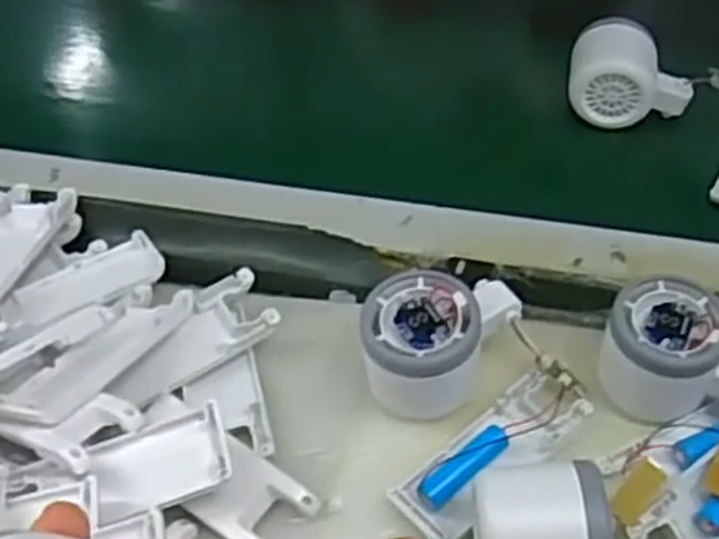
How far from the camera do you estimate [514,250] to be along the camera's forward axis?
564 millimetres

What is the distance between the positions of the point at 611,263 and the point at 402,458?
0.18 meters

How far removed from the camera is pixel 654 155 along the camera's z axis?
1250 mm

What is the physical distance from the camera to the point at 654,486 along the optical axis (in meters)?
0.41

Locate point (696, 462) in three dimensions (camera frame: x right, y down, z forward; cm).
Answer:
(15.9, 9.2, 43.0)

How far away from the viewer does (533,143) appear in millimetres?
1325

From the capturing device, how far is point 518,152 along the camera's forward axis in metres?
1.39

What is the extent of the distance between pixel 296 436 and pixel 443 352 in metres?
0.09

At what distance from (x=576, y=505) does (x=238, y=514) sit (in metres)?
0.16

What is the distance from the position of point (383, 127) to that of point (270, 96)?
6.86 inches

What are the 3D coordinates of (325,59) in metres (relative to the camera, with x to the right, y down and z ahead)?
(-0.048, -0.311, 1.416)

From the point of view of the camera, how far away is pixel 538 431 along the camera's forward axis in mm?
461

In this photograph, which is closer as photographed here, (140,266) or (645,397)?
(645,397)

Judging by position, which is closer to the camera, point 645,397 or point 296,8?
point 645,397

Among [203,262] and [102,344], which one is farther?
[203,262]

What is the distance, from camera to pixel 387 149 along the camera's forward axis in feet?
4.80

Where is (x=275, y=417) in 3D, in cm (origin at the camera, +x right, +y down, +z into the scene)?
(-4.2, 7.5, 49.2)

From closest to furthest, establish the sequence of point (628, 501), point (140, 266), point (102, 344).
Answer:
point (628, 501) < point (102, 344) < point (140, 266)

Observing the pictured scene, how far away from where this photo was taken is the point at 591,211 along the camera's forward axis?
1290 millimetres

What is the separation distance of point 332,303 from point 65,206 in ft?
0.56

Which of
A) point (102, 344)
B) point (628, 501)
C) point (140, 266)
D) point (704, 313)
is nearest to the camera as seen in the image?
point (628, 501)

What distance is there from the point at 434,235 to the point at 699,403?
19.4cm

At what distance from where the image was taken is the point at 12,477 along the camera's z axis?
1.457 ft
